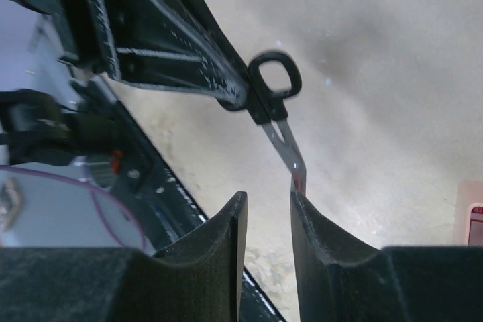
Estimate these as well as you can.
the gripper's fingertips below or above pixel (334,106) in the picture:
below
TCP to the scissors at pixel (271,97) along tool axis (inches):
2.8
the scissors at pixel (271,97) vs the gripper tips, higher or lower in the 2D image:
higher
